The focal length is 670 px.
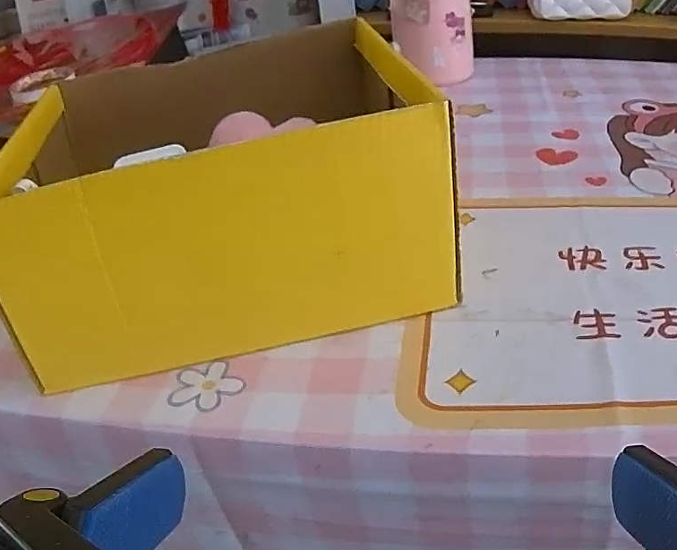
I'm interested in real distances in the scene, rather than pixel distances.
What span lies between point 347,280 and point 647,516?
0.780 feet

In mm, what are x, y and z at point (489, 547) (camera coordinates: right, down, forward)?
(73, 135, 306)

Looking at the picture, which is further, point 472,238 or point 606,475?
point 472,238

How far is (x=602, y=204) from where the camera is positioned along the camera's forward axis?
435 mm

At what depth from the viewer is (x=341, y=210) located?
315 millimetres

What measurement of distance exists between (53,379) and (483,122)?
418 millimetres

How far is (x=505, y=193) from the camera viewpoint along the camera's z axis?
1.518ft

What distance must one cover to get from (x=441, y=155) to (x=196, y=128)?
0.805 feet

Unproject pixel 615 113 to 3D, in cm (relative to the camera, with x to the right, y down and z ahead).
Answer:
(25.5, -15.3, 57.3)

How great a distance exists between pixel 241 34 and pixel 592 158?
58.6 centimetres

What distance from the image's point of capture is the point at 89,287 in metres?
0.313

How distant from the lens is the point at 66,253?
0.301 m

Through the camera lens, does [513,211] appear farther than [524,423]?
Yes

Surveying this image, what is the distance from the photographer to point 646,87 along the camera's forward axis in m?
0.625

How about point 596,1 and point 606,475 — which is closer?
point 606,475

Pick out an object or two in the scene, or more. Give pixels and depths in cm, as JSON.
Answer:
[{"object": "yellow box", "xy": [218, 247], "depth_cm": 31.4}]

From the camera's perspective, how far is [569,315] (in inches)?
13.44

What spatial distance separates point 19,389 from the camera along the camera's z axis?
0.352m
